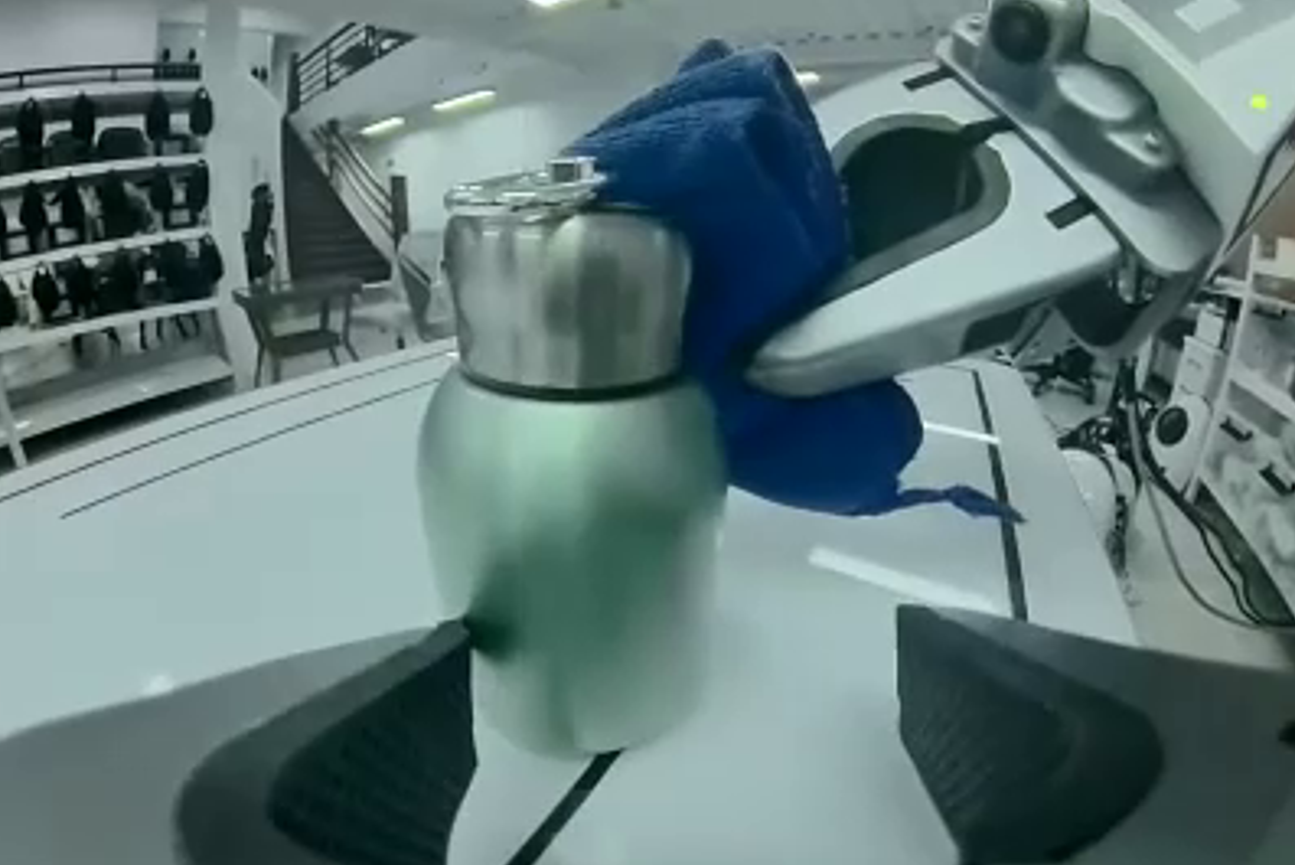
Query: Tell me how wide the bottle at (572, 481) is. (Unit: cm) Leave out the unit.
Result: 6.3
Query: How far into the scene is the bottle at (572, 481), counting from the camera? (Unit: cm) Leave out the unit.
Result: 8.9
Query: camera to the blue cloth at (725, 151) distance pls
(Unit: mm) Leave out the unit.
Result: 102
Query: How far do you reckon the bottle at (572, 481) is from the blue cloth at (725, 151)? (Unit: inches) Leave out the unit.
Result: 3.0
